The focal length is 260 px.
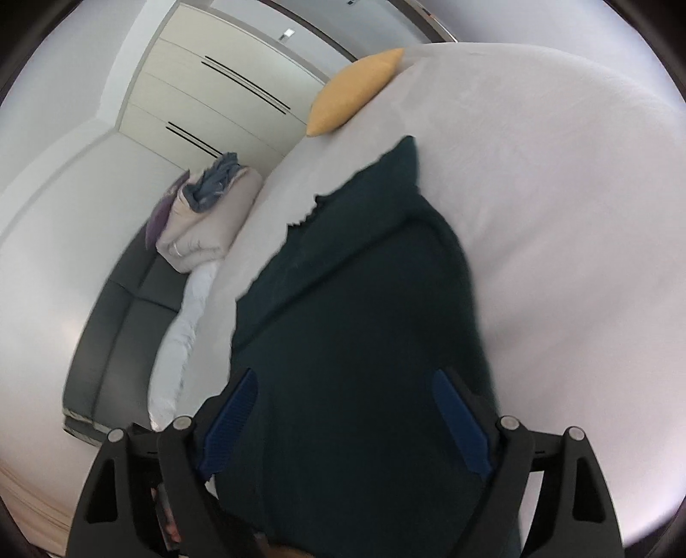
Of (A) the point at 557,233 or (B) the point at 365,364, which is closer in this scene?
(A) the point at 557,233

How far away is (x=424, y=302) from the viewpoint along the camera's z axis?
7.64 inches

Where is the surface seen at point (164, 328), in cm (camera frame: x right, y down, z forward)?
(-108.7, 18.0, 134.6)

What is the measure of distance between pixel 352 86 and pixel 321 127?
0.553ft

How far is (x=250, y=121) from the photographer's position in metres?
1.881

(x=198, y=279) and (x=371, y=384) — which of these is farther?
(x=198, y=279)

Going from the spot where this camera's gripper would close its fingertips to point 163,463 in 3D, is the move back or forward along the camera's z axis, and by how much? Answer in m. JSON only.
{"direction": "back", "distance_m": 0.080}

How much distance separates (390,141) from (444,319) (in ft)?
1.241

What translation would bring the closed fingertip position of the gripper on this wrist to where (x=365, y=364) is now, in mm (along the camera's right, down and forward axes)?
(18, 18, 85)

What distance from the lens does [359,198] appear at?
0.321m

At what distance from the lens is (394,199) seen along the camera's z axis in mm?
264

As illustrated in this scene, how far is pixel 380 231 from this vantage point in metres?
0.264

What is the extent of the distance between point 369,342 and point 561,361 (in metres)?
0.153

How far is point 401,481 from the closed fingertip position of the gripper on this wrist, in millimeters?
88

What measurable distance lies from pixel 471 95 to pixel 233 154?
1.545m

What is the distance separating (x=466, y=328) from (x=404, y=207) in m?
0.144

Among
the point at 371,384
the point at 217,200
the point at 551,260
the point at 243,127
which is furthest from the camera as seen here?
the point at 243,127

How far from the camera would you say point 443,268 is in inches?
7.53

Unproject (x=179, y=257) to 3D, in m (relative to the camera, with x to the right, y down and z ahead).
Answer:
(-0.992, -0.249, 1.384)

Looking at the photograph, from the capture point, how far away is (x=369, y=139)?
488 mm

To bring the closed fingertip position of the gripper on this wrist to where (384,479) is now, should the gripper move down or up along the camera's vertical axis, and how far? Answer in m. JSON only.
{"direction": "down", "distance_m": 0.085}

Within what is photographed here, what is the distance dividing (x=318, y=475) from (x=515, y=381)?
17.3 cm

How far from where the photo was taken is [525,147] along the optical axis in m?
0.170

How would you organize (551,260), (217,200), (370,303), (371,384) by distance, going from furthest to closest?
1. (217,200)
2. (370,303)
3. (371,384)
4. (551,260)

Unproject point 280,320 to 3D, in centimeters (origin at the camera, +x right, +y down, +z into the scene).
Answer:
(-9.0, 3.2, 37.7)

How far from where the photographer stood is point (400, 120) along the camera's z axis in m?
0.418

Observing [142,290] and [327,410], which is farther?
[142,290]
